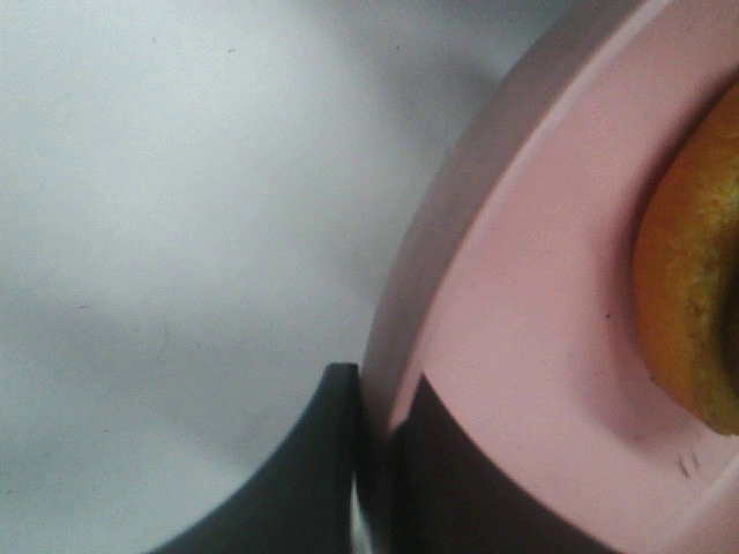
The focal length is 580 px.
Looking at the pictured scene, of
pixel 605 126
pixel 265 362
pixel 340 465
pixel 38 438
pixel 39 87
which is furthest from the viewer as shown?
pixel 265 362

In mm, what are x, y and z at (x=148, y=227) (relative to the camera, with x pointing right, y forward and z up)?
(-79, 206, 9)

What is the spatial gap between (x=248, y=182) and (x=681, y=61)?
15.3 centimetres

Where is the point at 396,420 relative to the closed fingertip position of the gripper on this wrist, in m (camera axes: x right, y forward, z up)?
(0.004, -0.028, 0.005)

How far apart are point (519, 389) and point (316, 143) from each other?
0.14 m

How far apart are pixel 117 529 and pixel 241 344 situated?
0.09m

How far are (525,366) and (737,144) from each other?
6.0 cm

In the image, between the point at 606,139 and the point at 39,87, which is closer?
the point at 606,139

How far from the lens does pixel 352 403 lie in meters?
0.10

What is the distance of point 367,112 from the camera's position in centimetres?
23.5

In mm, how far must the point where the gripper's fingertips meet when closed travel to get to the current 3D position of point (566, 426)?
46

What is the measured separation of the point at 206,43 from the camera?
0.651 feet

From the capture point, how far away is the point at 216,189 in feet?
0.70

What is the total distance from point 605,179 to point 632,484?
0.260ft

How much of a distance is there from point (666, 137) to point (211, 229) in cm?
15.7

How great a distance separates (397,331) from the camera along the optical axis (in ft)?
0.28

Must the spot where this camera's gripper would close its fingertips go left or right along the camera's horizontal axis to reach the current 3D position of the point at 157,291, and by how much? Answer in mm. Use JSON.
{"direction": "left", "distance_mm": 79}

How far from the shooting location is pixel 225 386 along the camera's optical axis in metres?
0.24

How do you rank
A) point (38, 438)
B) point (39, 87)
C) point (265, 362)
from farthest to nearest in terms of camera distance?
point (265, 362)
point (38, 438)
point (39, 87)

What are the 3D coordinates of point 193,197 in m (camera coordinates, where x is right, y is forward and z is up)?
(-0.064, 0.211, 0.021)

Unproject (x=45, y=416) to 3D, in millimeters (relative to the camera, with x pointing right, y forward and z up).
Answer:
(-116, 208, -58)

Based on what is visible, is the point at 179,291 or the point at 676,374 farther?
the point at 179,291

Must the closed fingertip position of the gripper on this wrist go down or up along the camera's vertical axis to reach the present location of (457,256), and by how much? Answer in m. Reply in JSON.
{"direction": "up", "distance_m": 0.031}

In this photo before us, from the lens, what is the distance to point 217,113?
0.679ft

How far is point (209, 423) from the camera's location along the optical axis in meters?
0.24

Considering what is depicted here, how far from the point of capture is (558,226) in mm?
111
